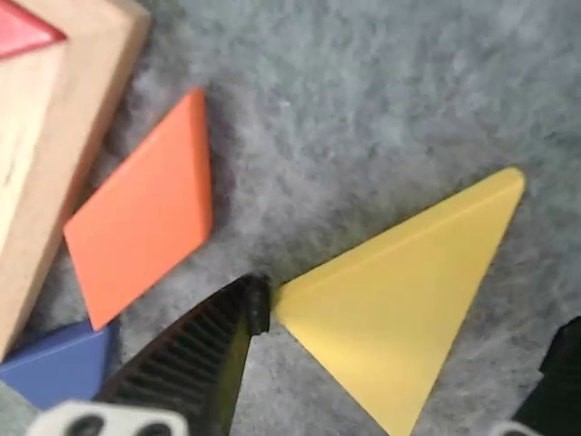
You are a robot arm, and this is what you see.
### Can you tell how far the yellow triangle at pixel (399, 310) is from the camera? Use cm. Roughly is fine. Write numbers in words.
eleven centimetres

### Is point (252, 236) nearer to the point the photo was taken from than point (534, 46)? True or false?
false

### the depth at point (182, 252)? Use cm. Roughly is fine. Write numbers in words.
ten centimetres

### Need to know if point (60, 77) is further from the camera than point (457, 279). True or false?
false

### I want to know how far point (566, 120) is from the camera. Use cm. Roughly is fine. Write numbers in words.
eight centimetres

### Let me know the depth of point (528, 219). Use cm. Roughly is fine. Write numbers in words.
ten centimetres

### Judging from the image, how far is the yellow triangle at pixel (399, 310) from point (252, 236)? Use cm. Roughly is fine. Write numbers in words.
four centimetres

